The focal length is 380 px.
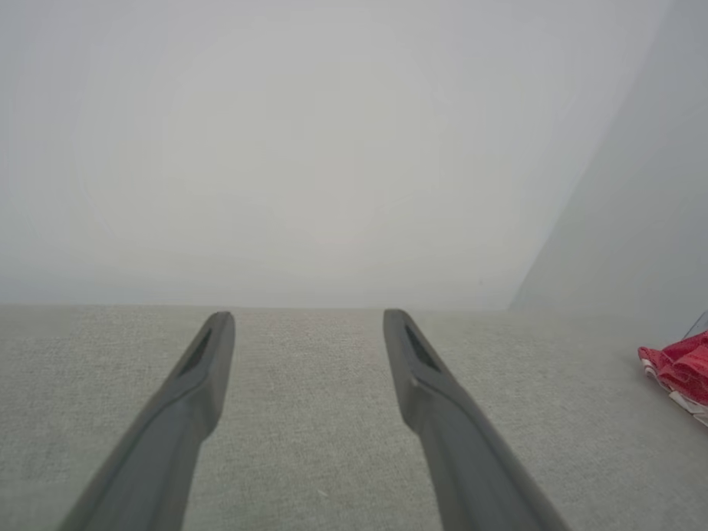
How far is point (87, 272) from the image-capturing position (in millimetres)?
403

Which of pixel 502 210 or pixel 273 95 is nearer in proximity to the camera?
pixel 273 95

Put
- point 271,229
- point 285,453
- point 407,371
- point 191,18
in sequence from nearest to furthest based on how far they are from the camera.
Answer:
1. point 407,371
2. point 285,453
3. point 191,18
4. point 271,229

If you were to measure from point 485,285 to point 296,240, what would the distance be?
367 mm

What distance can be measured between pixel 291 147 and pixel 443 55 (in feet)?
0.674

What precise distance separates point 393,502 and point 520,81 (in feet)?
1.662

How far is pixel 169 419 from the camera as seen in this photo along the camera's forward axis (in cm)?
6.7

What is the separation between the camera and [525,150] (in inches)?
22.32

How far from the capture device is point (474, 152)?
1.753 ft

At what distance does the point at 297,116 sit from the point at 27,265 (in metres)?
0.338

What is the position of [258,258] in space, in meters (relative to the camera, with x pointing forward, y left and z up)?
(0.481, 0.122, 0.008)

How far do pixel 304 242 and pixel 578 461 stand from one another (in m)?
0.355

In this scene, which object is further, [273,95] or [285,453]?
[273,95]

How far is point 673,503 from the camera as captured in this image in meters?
0.249

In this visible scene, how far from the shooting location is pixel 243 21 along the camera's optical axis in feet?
1.129

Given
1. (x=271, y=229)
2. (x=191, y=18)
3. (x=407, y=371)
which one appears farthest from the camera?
(x=271, y=229)

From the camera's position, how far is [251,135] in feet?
1.323

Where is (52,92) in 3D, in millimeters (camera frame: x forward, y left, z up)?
(312, 276, 159)

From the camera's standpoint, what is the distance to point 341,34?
385 mm

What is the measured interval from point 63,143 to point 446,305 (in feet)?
1.933

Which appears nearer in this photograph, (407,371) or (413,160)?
(407,371)

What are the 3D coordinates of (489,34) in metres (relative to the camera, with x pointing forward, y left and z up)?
(0.446, -0.156, 0.268)

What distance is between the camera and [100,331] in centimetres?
26.9
